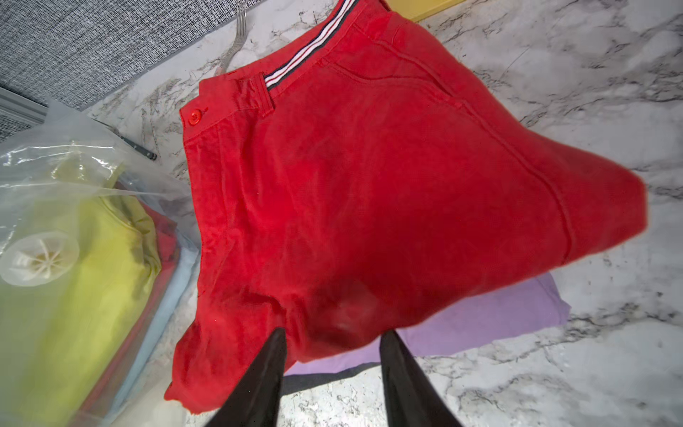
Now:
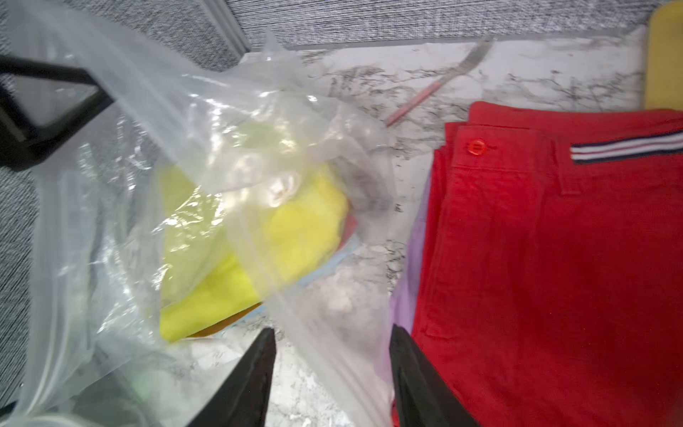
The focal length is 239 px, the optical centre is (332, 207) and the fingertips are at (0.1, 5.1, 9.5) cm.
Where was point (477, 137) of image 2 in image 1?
[192, 109]
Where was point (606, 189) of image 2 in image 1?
[291, 98]
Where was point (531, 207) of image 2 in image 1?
[241, 139]
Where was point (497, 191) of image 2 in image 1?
[218, 141]
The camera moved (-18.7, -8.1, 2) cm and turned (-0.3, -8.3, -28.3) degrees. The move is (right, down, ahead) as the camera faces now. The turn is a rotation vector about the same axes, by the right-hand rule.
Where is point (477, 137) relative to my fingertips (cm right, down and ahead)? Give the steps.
Match in image 1: (192, 109)
Lens distortion: small
With the camera's turn undone = (192, 109) rotated by (0.3, 8.3, 28.3) degrees = (292, 69)
Disparity in x = 292 - 477 = -185 px
Pixels from centre = 292 - 332 = -40 px
Depth = (focal length · move right - pixels from centre · move ahead) / disparity = (239 · (-18.7) - (-40) · 2) / (-185) = (-4469.3 - (-80)) / (-185) = -4389.3 / (-185) = 23.7 cm
Right of the camera ≈ 14.4 cm
Down from the camera ≈ -6.5 cm
Offset = (right, down, depth) - fingertips = (14.4, -6.5, 23.7) - (0.1, 5.1, 9.5) = (14.3, -11.6, 14.2) cm
Is that point where the fingertips would close? no
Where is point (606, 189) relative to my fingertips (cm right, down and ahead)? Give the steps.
Match in image 1: (291, 98)
Lens distortion: small
With the camera's turn undone = (291, 98) rotated by (0.3, 8.3, 28.3) degrees = (381, 98)
Disparity in x = 381 - 606 = -225 px
Pixels from centre = 381 - 332 = 49 px
Depth = (focal length · move right - pixels from centre · move ahead) / disparity = (239 · (-18.7) - 49 · 2) / (-225) = (-4469.3 - 98) / (-225) = -4567.3 / (-225) = 20.3 cm
Right of the camera = (x - centre x) · depth / focal length = (606 - 332) · 20.3 / 239 = 23.3 cm
Down from the camera = (y - centre y) · depth / focal length = (189 - 207) · 20.3 / 239 = -1.5 cm
Offset = (right, down, depth) - fingertips = (23.3, -1.5, 20.3) - (0.1, 5.1, 9.5) = (23.2, -6.6, 10.8) cm
Is that point where the fingertips would close? no
